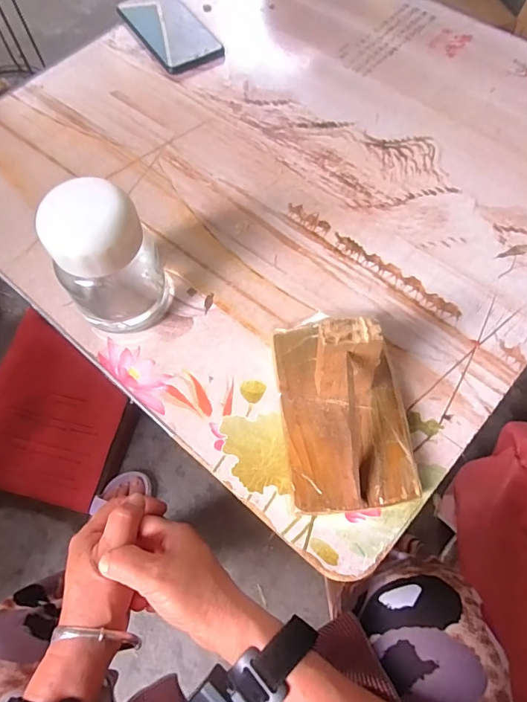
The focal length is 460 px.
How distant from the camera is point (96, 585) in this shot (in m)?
0.31

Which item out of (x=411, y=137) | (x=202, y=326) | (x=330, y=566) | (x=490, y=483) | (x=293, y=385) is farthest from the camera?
(x=490, y=483)

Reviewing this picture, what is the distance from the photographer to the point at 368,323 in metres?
0.29

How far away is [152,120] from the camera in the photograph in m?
0.52

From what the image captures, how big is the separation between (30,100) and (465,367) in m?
0.53

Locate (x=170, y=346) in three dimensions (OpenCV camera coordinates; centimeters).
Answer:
(-7.8, -0.3, 38.9)

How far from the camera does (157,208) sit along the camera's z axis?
1.498ft

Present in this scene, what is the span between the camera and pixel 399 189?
46.3 centimetres

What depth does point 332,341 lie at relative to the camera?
0.28 meters

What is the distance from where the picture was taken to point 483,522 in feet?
1.96

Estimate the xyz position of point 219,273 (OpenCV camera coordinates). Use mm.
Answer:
(-40, -68, 421)

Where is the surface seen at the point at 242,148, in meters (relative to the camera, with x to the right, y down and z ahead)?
(-0.022, -0.206, 0.491)

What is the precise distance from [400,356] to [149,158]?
325mm

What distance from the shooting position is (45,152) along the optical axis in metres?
0.49

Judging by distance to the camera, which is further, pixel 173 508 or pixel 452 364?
pixel 173 508

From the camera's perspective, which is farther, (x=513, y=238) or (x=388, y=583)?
(x=513, y=238)

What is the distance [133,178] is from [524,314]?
38.7cm

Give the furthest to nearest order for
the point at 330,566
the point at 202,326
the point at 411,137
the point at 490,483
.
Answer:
the point at 490,483 → the point at 411,137 → the point at 202,326 → the point at 330,566

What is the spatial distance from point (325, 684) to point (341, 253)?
13.11 inches

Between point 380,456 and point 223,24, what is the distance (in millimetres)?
551

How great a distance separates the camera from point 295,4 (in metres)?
0.61

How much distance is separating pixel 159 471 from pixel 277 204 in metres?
0.55

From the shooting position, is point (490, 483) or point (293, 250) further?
point (490, 483)
